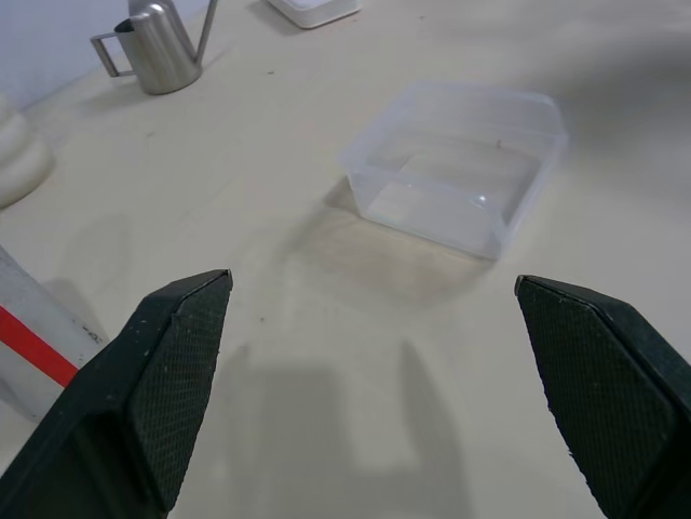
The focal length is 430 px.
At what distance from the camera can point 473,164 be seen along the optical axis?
0.926ft

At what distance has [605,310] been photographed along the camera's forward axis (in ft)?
0.244

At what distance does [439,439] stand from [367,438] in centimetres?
3.0

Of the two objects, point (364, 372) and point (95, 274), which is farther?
point (95, 274)

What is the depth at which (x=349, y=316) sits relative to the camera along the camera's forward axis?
225mm

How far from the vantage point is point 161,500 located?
66mm

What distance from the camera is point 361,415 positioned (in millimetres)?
188

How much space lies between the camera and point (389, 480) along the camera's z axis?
0.548 ft

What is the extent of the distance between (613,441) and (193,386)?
0.236 ft

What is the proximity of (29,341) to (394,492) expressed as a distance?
0.165m

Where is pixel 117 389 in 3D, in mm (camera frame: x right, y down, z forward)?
(-32, 18, 59)

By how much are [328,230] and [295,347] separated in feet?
0.274

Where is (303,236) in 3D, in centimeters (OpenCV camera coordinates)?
(-2.7, -1.6, 27.2)

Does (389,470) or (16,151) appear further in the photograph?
(16,151)

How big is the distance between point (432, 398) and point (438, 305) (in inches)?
2.00

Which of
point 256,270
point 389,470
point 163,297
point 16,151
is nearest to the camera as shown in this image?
point 163,297

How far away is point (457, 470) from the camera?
0.163 m

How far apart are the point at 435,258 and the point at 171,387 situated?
0.189m

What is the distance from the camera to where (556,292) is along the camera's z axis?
8.7 centimetres

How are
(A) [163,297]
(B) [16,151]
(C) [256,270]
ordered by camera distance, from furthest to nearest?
(B) [16,151], (C) [256,270], (A) [163,297]

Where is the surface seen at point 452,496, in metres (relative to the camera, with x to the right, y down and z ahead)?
(0.040, 0.088, 0.157)

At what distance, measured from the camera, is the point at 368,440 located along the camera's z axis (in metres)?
0.180

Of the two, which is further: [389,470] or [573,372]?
[389,470]
